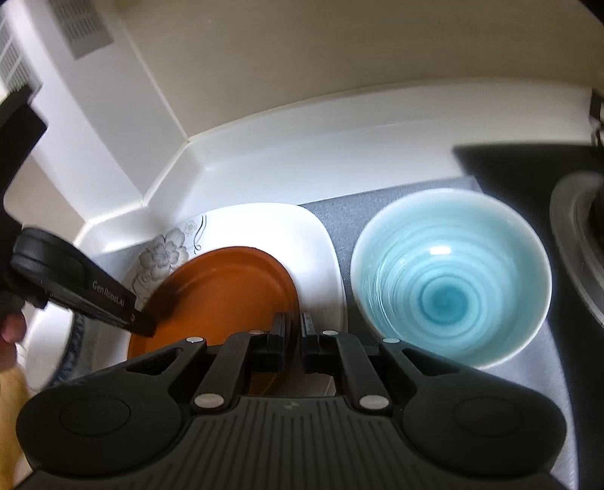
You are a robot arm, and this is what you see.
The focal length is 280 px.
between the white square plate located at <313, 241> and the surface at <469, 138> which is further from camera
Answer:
That's the surface at <469, 138>.
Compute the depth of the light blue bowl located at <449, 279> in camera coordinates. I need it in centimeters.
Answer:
17.6 cm or so.
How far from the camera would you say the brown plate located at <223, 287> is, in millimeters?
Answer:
I'd say 202 mm.
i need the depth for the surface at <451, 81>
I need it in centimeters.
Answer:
Somewhere near 27.5 cm.
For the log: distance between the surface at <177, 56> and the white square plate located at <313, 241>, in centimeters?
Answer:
I get 32.3 cm.
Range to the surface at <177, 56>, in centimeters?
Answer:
Roughly 28.8 cm.
